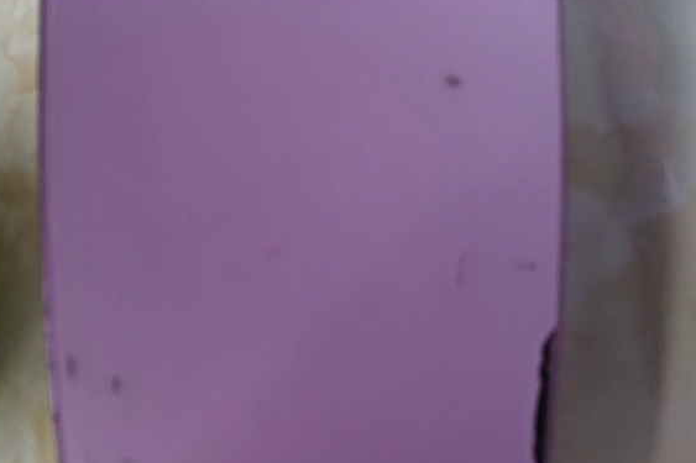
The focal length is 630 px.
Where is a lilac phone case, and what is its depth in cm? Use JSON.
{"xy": [302, 189], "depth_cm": 7.8}
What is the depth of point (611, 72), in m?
0.107
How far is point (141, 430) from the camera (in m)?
0.082
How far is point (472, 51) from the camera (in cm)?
7.5
